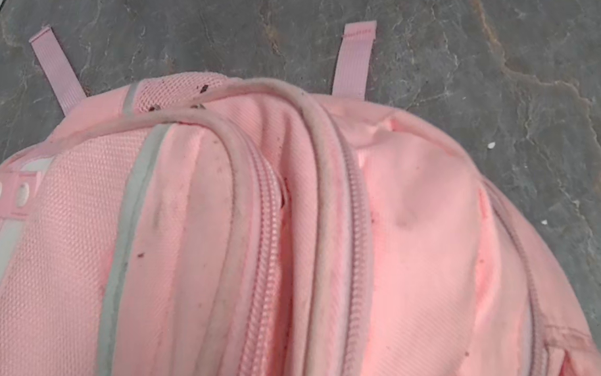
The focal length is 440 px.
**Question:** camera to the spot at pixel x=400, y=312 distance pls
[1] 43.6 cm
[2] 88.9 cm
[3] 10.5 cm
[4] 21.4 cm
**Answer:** 3

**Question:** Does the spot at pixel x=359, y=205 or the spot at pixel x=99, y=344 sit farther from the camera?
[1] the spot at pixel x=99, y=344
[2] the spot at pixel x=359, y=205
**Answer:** 1

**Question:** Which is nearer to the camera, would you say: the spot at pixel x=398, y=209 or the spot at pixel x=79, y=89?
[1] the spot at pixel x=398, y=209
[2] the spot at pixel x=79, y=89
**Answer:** 1

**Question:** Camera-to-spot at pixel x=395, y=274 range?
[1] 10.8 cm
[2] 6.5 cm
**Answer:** 1

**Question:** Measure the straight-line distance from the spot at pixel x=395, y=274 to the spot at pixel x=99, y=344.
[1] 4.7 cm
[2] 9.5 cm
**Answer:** 2

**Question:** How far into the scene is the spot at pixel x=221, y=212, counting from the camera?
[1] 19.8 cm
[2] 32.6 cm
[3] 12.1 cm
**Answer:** 3

